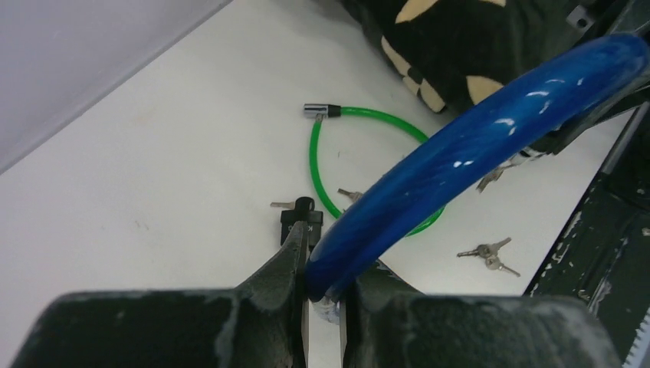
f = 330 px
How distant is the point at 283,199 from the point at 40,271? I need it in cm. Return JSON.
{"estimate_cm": 34.9}
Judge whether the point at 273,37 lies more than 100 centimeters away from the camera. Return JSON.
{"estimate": false}
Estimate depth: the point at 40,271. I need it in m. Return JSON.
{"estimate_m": 0.453}
